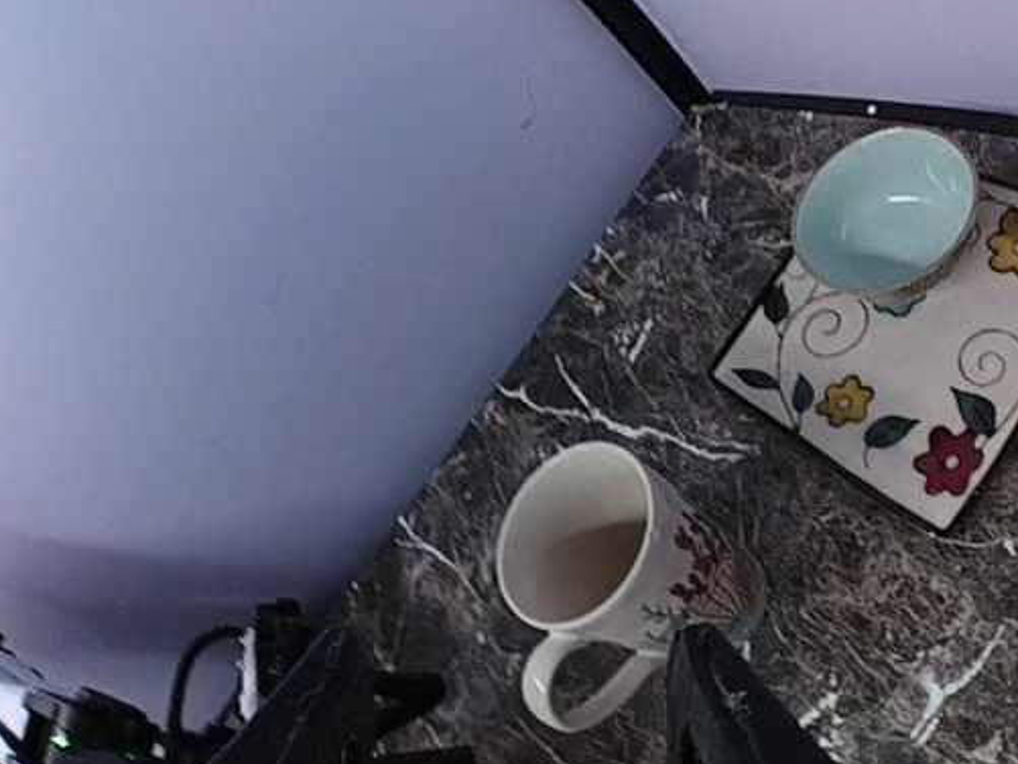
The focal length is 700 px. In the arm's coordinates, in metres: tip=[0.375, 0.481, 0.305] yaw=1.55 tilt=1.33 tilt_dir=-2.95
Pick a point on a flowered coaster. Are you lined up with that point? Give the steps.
Flowered coaster: at (913, 395)
Going straight down, the gripper lands at: (925, 748)
Gap right in the picture ≈ 0.051 m
Gap up in the picture ≈ 0.185 m
Picture right, in the arm's axes = (cos(yaw), sin(yaw)) = (cos(1.55), sin(1.55)) = (0.021, 1.000)
Picture up, in the arm's axes = (-sin(yaw), cos(yaw)) = (-1.000, 0.021)
Move = gap right × picture right + gap up × picture up = 0.051 × (0.021, 1.000) + 0.185 × (-1.000, 0.021) = (-0.184, 0.055) m
Target = tip + move = (0.375, 0.481) + (-0.184, 0.055) = (0.191, 0.536) m
Length of the move = √((-0.184)² + 0.055²) = 0.192 m
Lined up (within 0.02 m)? 0.192 ≥ 0.02, so no
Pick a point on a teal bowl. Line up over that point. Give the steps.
Teal bowl: at (886, 212)
Going straight down, the gripper lands at: (925, 748)
Gap right in the picture ≈ 0.088 m, after correcting for the viewing angle (in raw pixels, the point is left of the landing spot)
Gap up in the picture ≈ 0.288 m
Picture right, in the arm's axes = (cos(yaw), sin(yaw)) = (cos(1.55), sin(1.55)) = (0.021, 1.000)
Picture up, in the arm's axes = (-sin(yaw), cos(yaw)) = (-1.000, 0.021)
Move = gap right × picture right + gap up × picture up = 0.088 × (0.021, 1.000) + 0.288 × (-1.000, 0.021) = (-0.286, 0.094) m
Target = tip + move = (0.375, 0.481) + (-0.286, 0.094) = (0.089, 0.575) m
Length of the move = √((-0.286)² + 0.094²) = 0.301 m
Lined up already (within 0.02 m)? 0.301 ≥ 0.02, so no
